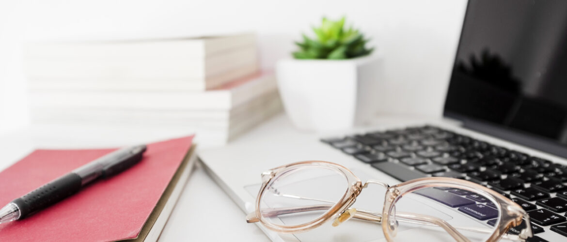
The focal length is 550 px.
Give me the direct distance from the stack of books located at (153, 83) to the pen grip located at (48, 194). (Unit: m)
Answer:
0.163
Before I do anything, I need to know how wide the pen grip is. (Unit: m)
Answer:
0.012
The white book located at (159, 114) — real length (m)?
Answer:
0.214
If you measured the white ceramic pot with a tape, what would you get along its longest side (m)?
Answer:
0.084
